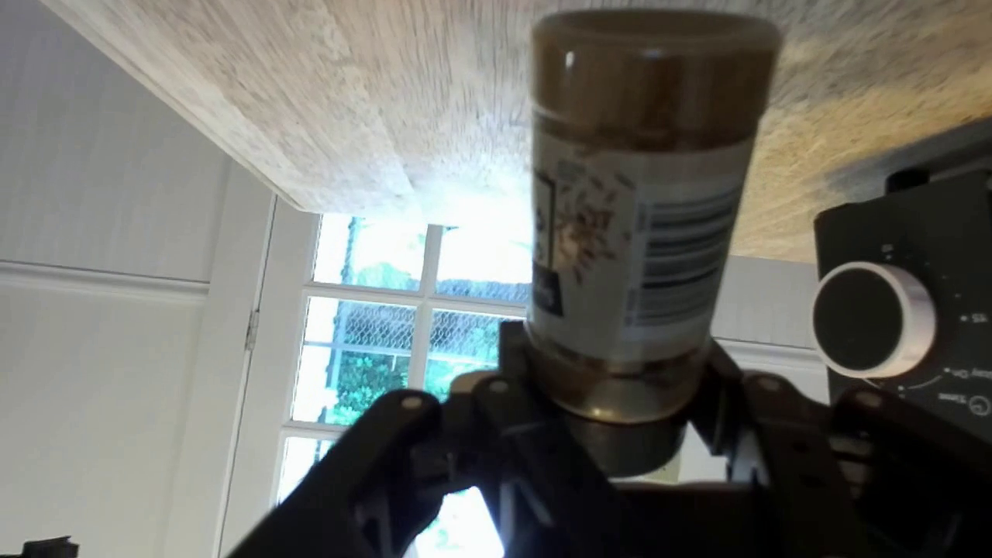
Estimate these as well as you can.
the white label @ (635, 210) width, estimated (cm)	4
